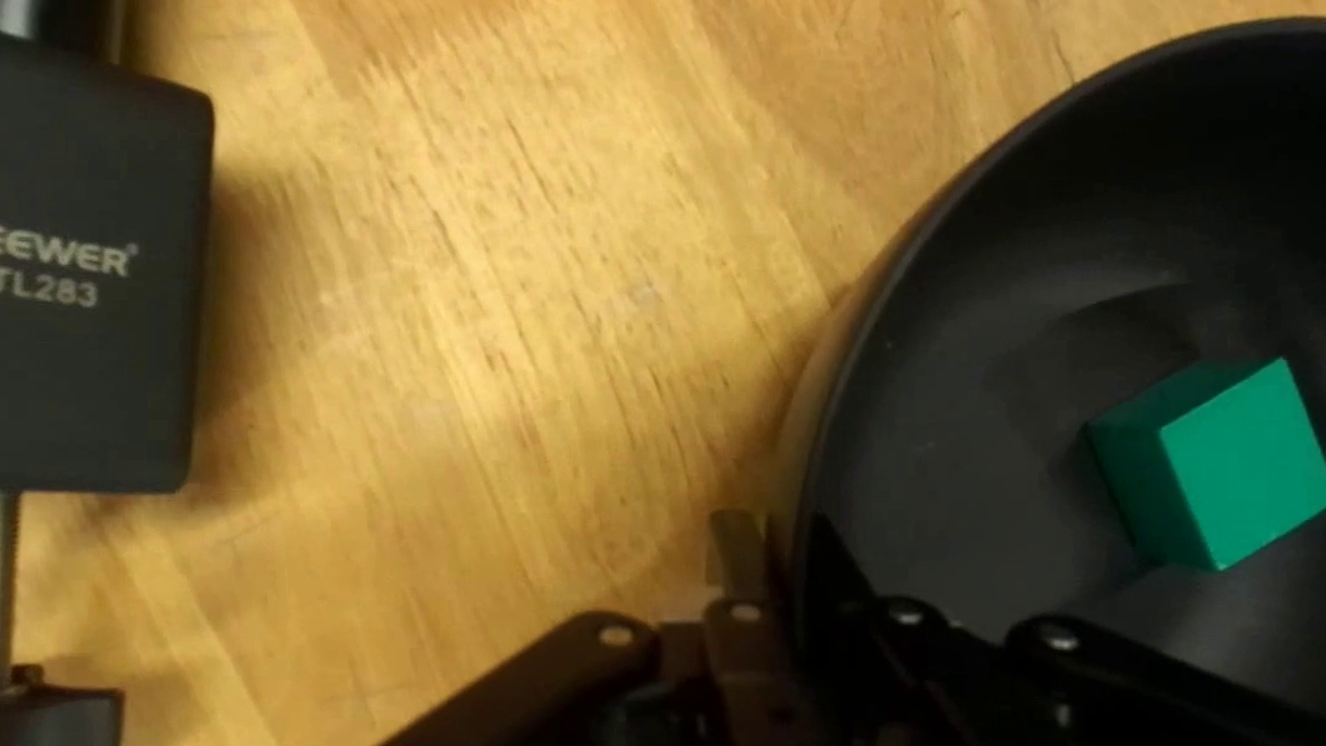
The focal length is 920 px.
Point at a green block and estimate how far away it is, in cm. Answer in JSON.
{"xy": [1220, 470], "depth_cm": 17.9}
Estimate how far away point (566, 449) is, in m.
0.203
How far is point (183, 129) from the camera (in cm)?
15.0
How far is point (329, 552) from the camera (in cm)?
19.8
